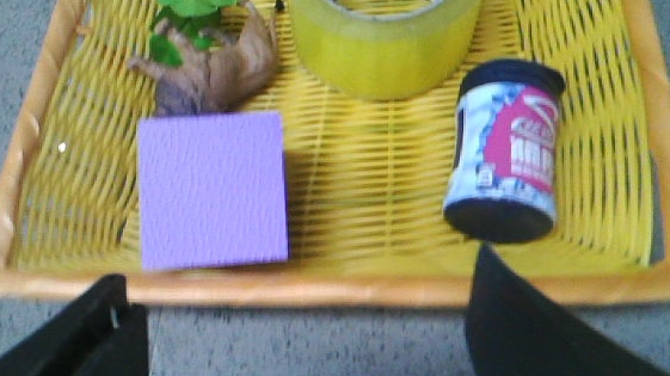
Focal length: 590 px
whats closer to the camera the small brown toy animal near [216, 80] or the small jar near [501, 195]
the small jar
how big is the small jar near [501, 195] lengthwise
8.8 cm
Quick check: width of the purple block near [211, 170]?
5.9 cm
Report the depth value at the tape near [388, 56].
30.5 cm
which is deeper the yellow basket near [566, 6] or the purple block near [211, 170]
the yellow basket
